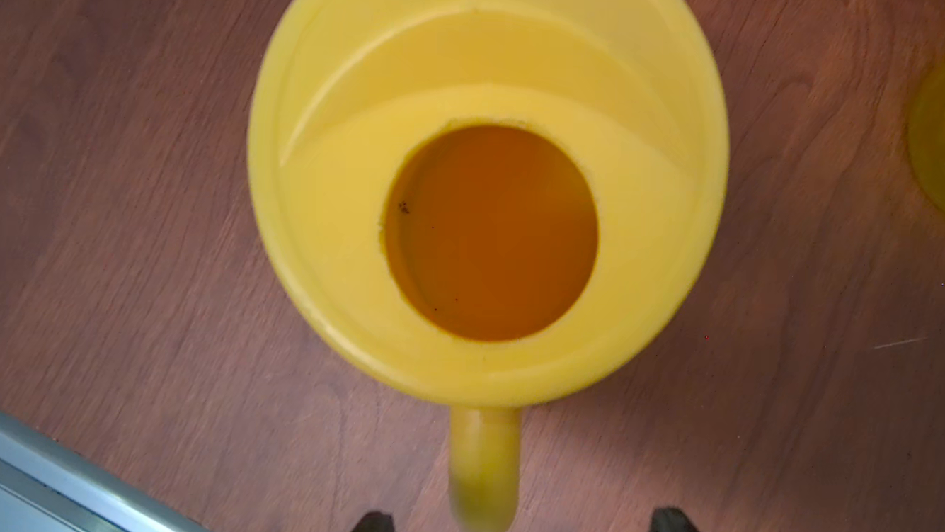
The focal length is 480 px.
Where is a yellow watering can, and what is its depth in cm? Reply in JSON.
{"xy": [490, 132], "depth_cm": 9.9}
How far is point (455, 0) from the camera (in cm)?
9.8
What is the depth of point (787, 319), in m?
0.215
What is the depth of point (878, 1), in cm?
22.5
